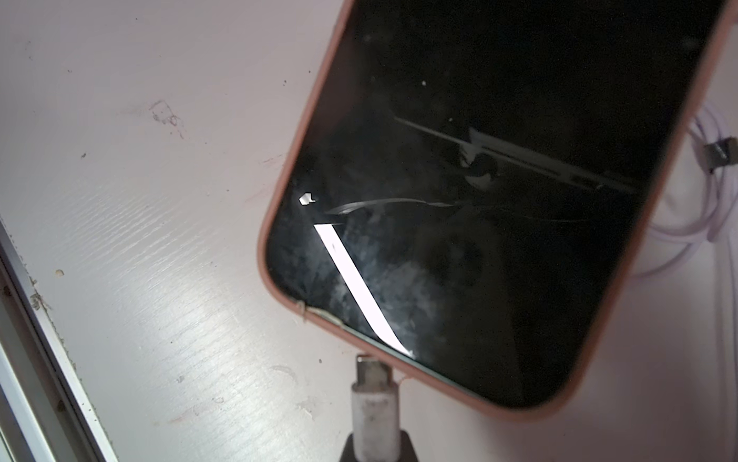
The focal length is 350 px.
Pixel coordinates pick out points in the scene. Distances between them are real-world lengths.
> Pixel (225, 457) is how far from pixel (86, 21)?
Somewhere around 0.250 metres.
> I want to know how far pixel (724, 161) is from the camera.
0.192 metres, roughly.
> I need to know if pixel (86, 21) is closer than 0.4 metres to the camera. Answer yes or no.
yes
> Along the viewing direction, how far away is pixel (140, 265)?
Estimated at 0.196 metres.
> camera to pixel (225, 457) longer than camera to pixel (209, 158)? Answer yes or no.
no
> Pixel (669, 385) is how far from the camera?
Around 0.187 metres.
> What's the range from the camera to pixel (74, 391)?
That's 0.185 metres.
